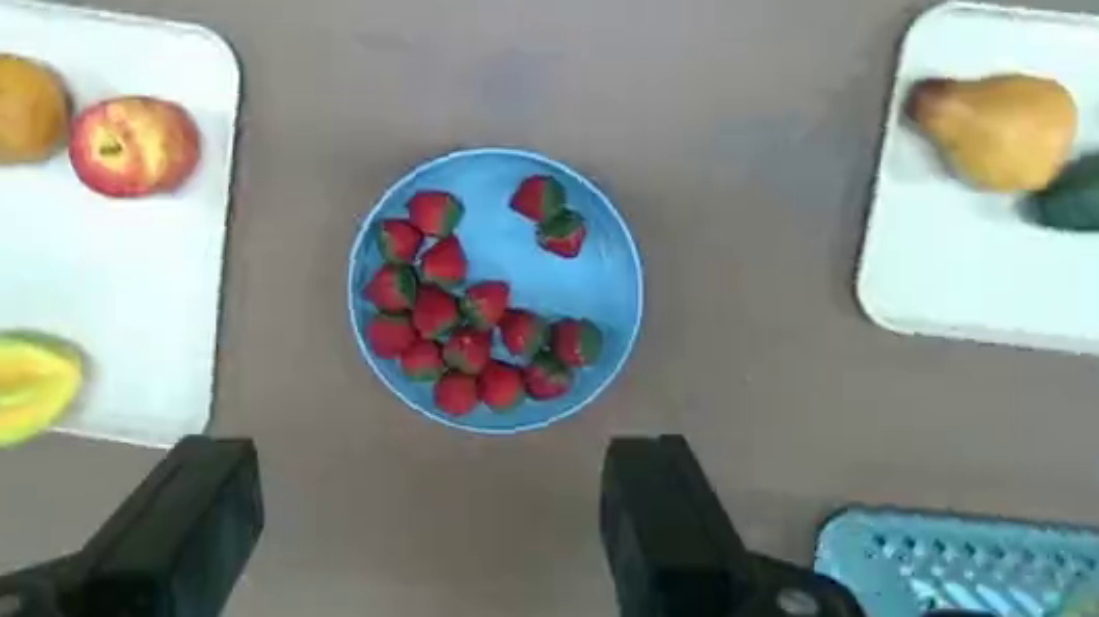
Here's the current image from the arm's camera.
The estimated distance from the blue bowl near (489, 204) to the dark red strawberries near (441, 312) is 8.0 cm.
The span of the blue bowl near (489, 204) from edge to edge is 19.8 cm.
